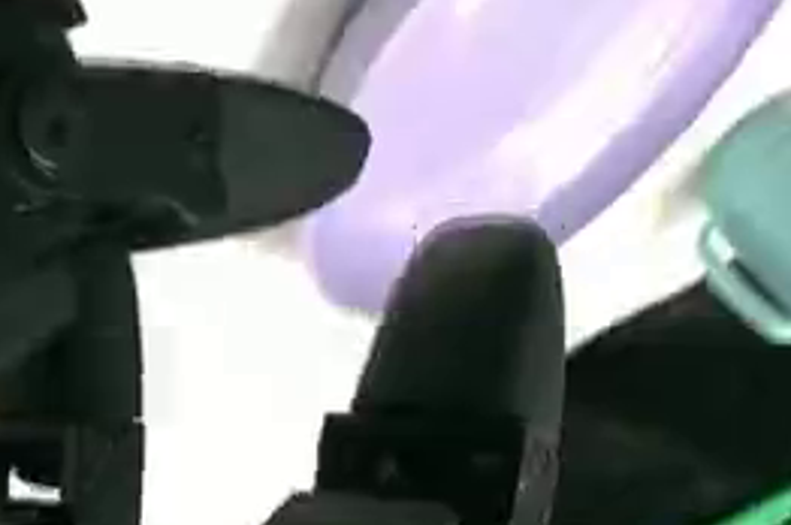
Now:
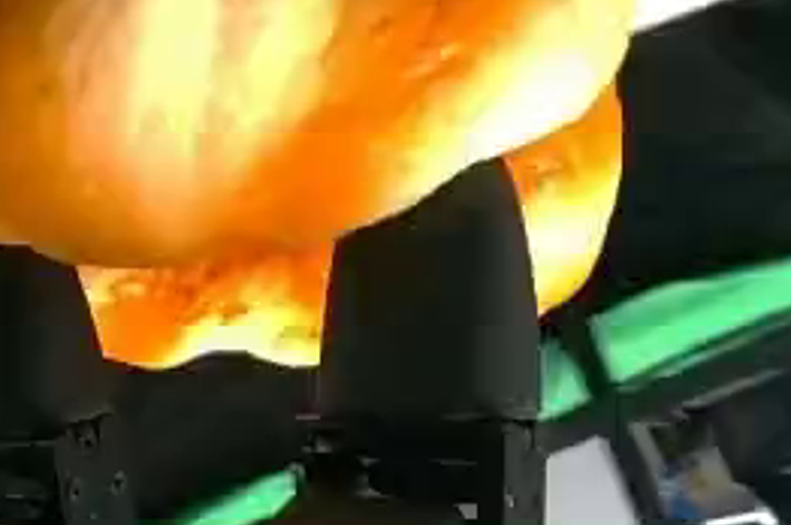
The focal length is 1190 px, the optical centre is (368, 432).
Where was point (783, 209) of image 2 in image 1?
[649, 512]
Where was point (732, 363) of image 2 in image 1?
out of view
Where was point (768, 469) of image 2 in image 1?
out of view
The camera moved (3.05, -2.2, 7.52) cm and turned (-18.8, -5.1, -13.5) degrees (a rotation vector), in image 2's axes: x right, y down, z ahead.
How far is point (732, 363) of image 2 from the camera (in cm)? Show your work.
In image 1: out of view, so can't triangulate
Estimated depth: about 138.5 cm
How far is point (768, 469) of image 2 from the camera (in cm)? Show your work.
In image 1: out of view, so can't triangulate
Estimated depth: about 334.4 cm
